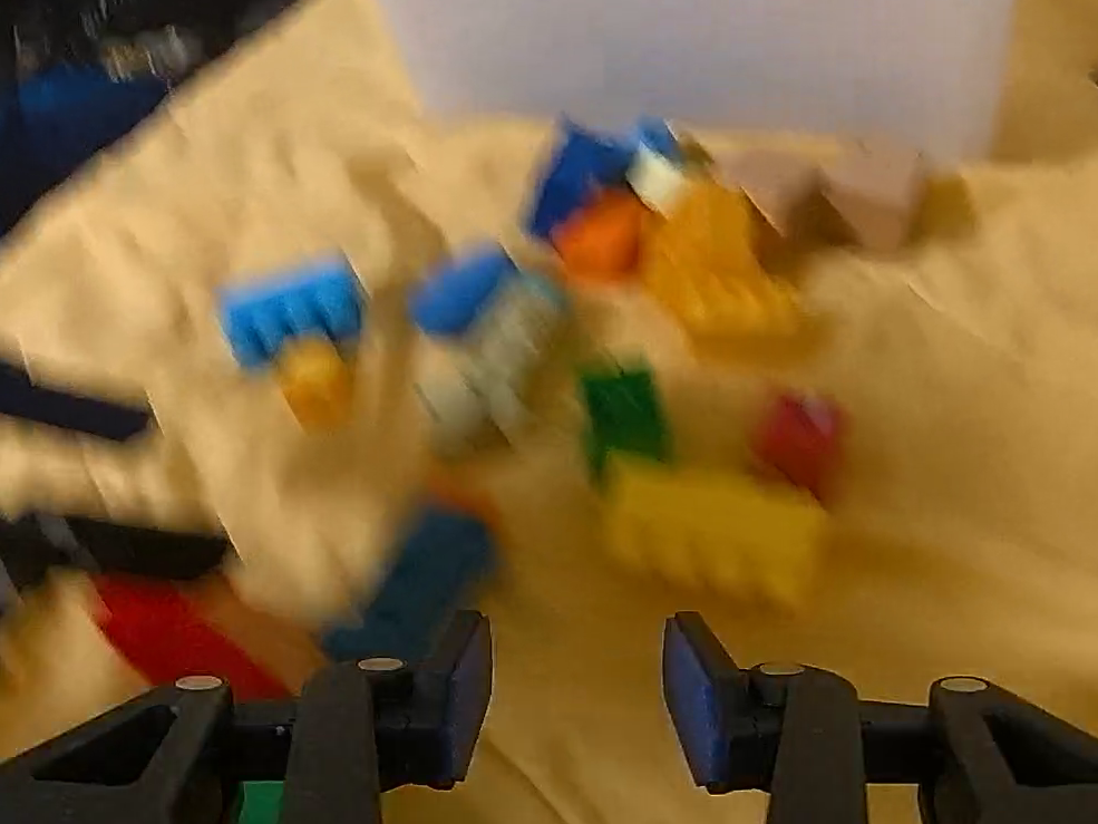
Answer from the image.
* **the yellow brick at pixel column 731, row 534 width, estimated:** 0.026 m.
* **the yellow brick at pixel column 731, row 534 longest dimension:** 0.049 m.
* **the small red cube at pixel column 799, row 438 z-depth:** 0.195 m.
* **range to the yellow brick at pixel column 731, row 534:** 0.179 m.
